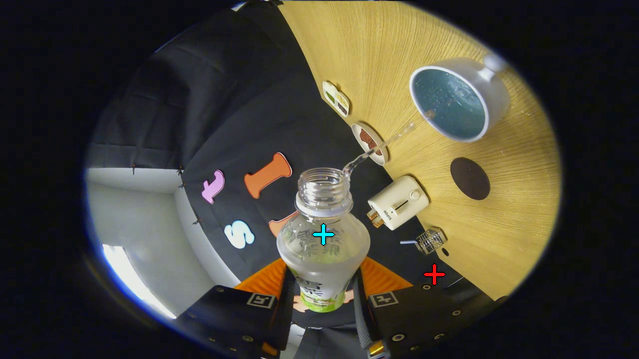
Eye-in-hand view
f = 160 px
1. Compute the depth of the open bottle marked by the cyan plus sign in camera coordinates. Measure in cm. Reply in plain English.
9.2 cm, roughly.
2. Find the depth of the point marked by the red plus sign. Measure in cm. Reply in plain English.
Depth: 60.8 cm.
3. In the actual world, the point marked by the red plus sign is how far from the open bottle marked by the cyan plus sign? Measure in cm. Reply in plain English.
Around 95.1 cm, point to point.
